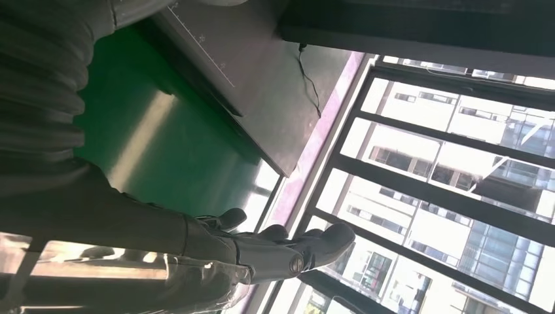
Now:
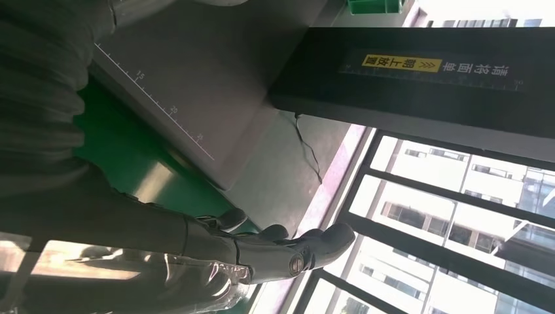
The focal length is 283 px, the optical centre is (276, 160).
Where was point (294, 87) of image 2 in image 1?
[303, 18]
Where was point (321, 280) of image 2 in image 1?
[314, 216]
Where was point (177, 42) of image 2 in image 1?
out of view
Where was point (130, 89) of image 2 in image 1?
[167, 16]
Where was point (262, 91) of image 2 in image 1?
[272, 23]
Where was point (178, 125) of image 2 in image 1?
[205, 52]
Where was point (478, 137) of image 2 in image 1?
[464, 58]
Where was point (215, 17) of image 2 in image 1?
out of view
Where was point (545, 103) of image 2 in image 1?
[523, 26]
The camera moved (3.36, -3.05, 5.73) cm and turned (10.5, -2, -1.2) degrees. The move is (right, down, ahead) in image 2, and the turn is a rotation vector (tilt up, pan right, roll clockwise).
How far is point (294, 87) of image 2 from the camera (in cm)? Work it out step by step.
Same point in image 1: (303, 18)
Lens distortion: small
Without the rotation = (303, 18) rotated by (-10.5, 2, 1.2) degrees = (313, 78)
Parallax in x = 313 - 294 = 19 px
Pixels from centre = 313 - 276 = 37 px
Depth = (focal length * move right - pixels from centre * move ahead) / parallax = (283 * 3.36 - 37 * 5.73) / 19 = (950.88 - 212.01) / 19 = 738.87 / 19 = 38.9 cm
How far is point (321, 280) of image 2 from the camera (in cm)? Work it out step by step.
Same point in image 1: (314, 216)
Lens distortion: small
Without the rotation = (314, 216) rotated by (-10.5, 2, 1.2) degrees = (325, 274)
Parallax in y = 274 - 280 = -6 px, too small to triangulate
Depth by eye ~ 288.5 cm
